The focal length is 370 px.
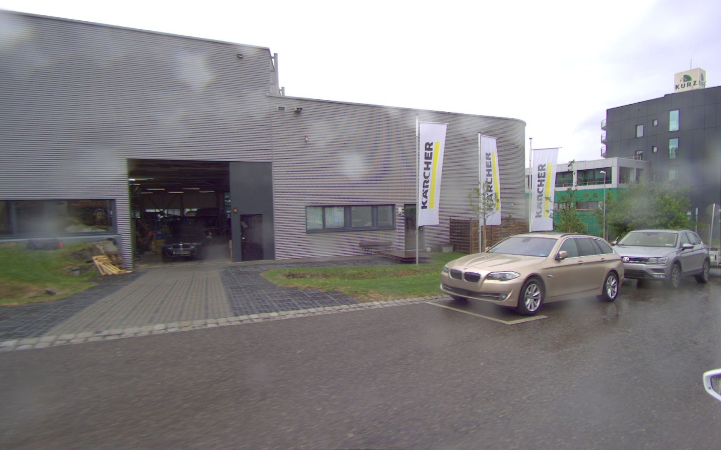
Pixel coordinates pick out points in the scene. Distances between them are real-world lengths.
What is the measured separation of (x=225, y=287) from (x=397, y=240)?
42.8 feet

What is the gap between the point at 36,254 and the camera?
11.9m

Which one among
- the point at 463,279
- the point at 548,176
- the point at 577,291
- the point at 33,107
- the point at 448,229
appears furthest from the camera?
the point at 448,229

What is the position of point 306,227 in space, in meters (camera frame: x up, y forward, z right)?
(0.02, 18.45, -2.81)

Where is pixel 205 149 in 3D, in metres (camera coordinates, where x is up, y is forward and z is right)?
(3.33, 16.40, -7.00)

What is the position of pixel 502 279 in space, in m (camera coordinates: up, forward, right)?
(-0.87, 6.46, 2.43)

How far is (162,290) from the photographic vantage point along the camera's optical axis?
26.7ft

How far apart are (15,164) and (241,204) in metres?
8.19

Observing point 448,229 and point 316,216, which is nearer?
point 316,216

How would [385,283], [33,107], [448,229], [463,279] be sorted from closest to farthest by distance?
[463,279], [385,283], [33,107], [448,229]

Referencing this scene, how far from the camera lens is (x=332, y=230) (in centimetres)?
1895

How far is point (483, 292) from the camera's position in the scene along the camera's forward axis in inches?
261

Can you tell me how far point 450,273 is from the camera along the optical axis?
23.0 ft

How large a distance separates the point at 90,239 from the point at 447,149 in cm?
1765

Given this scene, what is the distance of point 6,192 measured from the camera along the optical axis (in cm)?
1392

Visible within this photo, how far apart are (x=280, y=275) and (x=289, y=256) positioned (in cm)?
737

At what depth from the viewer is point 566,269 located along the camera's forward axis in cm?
733

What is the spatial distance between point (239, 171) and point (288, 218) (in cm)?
304

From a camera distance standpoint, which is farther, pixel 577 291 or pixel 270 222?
pixel 270 222

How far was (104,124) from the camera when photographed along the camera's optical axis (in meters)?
14.9

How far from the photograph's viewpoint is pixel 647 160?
58.9 m

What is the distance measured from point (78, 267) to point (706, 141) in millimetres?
73317
